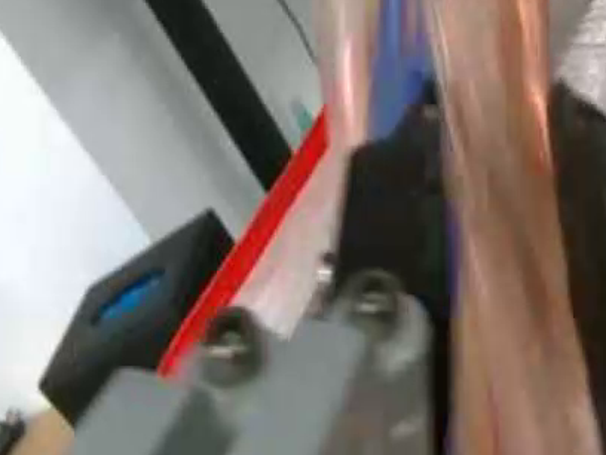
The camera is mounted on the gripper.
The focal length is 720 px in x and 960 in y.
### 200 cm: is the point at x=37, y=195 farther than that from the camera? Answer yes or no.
no

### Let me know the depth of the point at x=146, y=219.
91.2 cm

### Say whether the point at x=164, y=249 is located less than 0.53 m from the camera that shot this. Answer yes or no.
no

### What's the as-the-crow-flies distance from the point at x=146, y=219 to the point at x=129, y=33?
18.3 cm

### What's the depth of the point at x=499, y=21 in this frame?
11.9 cm

